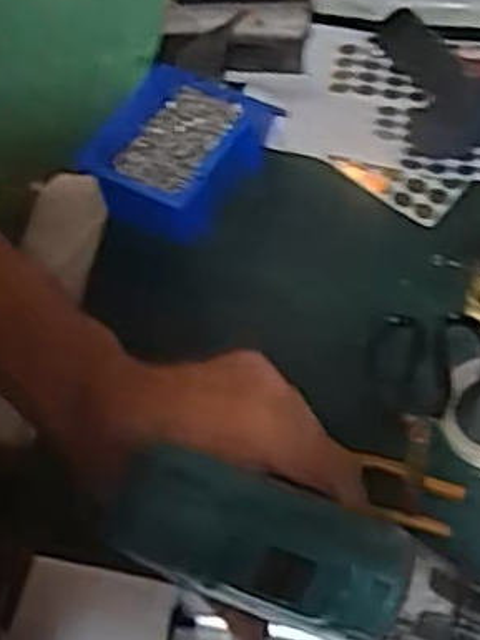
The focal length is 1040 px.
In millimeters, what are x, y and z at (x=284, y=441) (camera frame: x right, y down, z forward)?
(19, 51, 436)

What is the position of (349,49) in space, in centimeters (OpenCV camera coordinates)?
(11.1, -27.1, 105.6)

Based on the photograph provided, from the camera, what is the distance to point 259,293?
3.033 feet

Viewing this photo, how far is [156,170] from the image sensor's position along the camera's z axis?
94.2 cm

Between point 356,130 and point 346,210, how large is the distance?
8.9 centimetres

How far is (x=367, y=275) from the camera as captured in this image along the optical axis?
0.914 m

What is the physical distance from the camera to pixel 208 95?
99.4 cm

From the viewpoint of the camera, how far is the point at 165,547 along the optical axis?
15.24 inches

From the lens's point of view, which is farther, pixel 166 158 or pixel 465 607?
pixel 166 158

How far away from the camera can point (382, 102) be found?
3.316ft

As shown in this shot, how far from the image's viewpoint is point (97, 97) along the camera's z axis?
76.20 inches

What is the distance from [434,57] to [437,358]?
0.318 metres

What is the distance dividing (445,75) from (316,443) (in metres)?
0.650

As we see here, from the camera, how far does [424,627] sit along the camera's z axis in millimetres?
388

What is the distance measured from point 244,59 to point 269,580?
0.735 m

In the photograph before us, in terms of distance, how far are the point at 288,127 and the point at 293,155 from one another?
0.028m

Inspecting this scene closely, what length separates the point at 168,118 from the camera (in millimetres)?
971

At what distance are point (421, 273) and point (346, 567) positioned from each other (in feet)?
1.839

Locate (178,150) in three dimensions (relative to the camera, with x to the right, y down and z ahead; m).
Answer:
(-0.055, -0.154, 0.965)
